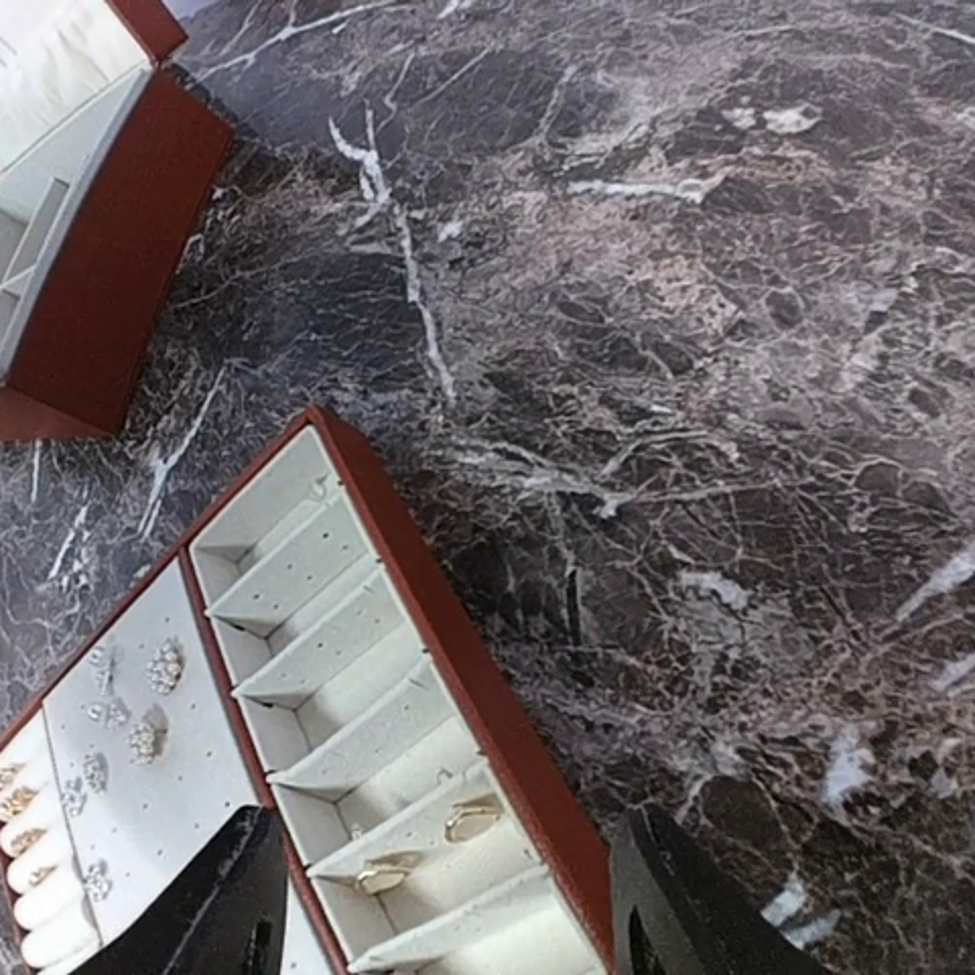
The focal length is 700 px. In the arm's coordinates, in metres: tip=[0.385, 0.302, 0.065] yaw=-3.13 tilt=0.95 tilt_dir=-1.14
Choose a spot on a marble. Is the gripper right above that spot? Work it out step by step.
Marble: pixel (705, 305)
Going straight down, the gripper lands at: (529, 825)
Error right in the image ≈ 0.044 m
Error up in the image ≈ 0.113 m
Image right, in the arm's axes = (cos(yaw), sin(yaw)) = (cos(-3.13), sin(-3.13)) = (-1.000, -0.012)
Image up, in the arm's axes = (-sin(yaw), cos(yaw)) = (0.012, -1.000)
Move = error right × image right + error up × image up = 0.044 × (-1.000, -0.012) + 0.113 × (0.012, -1.000) = (-0.043, -0.114) m
Target = tip + move = (0.385, 0.302) + (-0.043, -0.114) = (0.342, 0.188) m
Length of the move = √((-0.043)² + (-0.114)²) = 0.122 m
Lined up (within 0.02 m)? 0.122 ≥ 0.02, so no
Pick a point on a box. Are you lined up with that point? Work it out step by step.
Box: pixel (92, 157)
Going straight down, the gripper lands at: (529, 825)
Error right in the image ≈ -0.171 m
Error up in the image ≈ 0.245 m
Image right, in the arm's axes = (cos(yaw), sin(yaw)) = (cos(-3.13), sin(-3.13)) = (-1.000, -0.012)
Image up, in the arm's axes = (-sin(yaw), cos(yaw)) = (0.012, -1.000)
Move = error right × image right + error up × image up = -0.171 × (-1.000, -0.012) + 0.245 × (0.012, -1.000) = (0.174, -0.243) m
Target = tip + move = (0.385, 0.302) + (0.174, -0.243) = (0.559, 0.059) m
Length of the move = √(0.174² + (-0.243)²) = 0.299 m
Lined up (within 0.02 m)? 0.299 ≥ 0.02, so no
